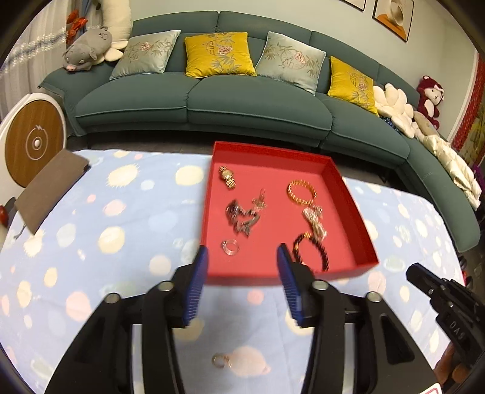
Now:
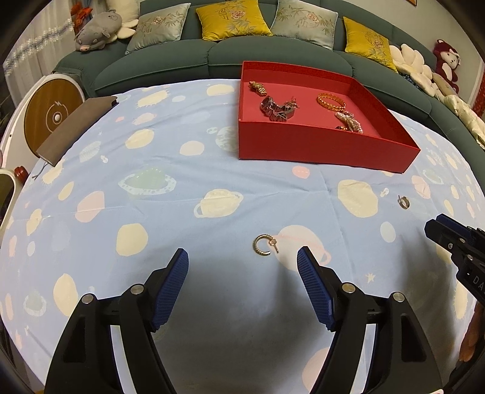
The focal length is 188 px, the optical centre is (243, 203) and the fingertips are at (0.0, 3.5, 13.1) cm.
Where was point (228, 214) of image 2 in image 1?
[191, 339]
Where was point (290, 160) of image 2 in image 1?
[247, 285]
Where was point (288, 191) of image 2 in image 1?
[242, 317]
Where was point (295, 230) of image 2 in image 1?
[244, 349]
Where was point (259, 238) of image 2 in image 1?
[215, 355]
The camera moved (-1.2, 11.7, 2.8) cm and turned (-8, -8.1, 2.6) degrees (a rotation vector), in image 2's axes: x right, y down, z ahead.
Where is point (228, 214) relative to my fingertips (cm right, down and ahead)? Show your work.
Same point in image 1: (191, 339)
Lens distortion: too large to triangulate
Depth by eye ≈ 16.3 cm
Right of the camera = (x − centre x) × depth ÷ focal length = (228 − 243) × 16.3 ÷ 188 = -1.3 cm
Down from the camera = (y − centre y) × depth ÷ focal length = (214 − 203) × 16.3 ÷ 188 = 1.0 cm
Offset = (right, down, depth) − fingertips = (-1.3, 1.0, 16.3) − (0.0, 3.5, 13.1) = (-1.3, -2.5, 3.2) cm
Between the fingers? no
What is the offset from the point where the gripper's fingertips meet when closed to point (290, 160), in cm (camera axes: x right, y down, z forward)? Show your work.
Same point in image 1: (247, 285)
Lens distortion: too large to triangulate
Depth by eye ≈ 19.7 cm
Right of the camera ≈ 5.2 cm
Down from the camera ≈ -4.7 cm
Offset = (right, down, depth) − fingertips = (5.2, -4.7, 19.7) − (0.0, 3.5, 13.1) = (5.2, -8.2, 6.6) cm
Between the fingers? no
